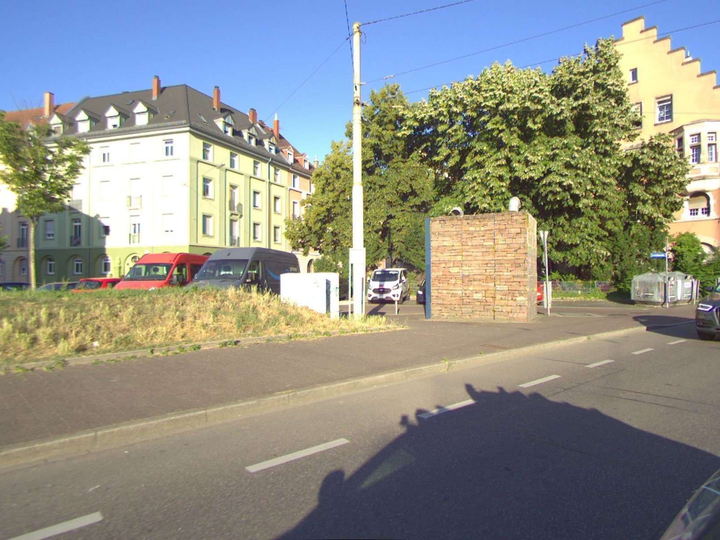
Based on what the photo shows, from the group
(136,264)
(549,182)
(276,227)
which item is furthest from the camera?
(276,227)

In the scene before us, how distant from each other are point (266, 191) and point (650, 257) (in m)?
35.7

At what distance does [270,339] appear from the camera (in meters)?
8.93

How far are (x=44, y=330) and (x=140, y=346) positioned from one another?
4.75ft

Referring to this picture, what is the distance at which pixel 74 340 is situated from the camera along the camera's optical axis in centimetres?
713

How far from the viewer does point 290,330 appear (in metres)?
9.79

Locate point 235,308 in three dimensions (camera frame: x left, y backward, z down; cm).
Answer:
(280, -1006, 85)

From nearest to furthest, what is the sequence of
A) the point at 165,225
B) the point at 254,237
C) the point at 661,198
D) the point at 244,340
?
the point at 244,340 → the point at 661,198 → the point at 165,225 → the point at 254,237

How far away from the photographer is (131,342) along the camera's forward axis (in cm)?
759

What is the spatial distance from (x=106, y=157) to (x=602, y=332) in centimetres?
4588

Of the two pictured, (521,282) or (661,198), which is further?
(661,198)

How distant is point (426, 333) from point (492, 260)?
5.56 meters

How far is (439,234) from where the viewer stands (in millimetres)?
15833

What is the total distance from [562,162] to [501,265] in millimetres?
12731

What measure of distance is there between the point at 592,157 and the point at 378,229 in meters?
16.6

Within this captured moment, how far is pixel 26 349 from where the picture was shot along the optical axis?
6775 mm

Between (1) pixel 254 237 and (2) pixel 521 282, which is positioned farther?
(1) pixel 254 237

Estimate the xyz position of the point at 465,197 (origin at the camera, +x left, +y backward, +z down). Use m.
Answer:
(-6.70, -28.32, -4.42)

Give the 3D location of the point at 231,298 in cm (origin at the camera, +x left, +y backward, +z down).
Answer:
(300, -1038, 63)

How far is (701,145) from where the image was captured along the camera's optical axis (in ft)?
102

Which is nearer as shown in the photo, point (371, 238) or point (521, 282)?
point (521, 282)

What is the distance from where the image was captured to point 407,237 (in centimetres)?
3054

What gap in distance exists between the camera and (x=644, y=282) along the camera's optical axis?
2262cm
